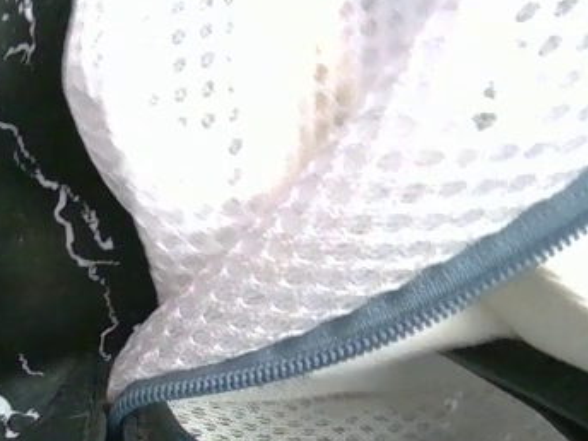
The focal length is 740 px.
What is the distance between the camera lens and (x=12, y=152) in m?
0.177

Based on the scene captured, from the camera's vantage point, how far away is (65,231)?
188mm

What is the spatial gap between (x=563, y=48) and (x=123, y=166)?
58 mm

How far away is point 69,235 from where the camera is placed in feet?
0.621

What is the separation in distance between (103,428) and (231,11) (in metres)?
0.063

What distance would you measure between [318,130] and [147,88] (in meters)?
0.026

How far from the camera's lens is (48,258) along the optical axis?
18.7 centimetres

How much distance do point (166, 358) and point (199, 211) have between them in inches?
0.87

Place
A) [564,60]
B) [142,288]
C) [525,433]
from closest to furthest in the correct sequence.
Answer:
[564,60] < [525,433] < [142,288]

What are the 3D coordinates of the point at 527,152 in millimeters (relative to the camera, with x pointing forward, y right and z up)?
(93, 26, 7)

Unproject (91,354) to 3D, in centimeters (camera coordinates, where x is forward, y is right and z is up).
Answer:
(19.9, -5.6, -3.7)

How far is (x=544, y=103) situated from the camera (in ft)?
0.301

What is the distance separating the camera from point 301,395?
15.4cm

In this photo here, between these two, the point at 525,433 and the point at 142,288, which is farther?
the point at 142,288

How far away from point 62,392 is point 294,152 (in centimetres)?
5.5

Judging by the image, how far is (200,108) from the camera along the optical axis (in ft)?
0.358

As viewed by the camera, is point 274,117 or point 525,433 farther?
point 525,433

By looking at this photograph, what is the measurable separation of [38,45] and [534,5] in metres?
0.125

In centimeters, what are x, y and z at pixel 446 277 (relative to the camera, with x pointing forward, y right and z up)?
(9.7, 1.8, -0.7)

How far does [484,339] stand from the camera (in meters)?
0.135

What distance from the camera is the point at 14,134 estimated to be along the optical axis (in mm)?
176

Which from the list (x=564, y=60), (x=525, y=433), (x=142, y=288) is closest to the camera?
(x=564, y=60)

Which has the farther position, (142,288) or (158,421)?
(142,288)
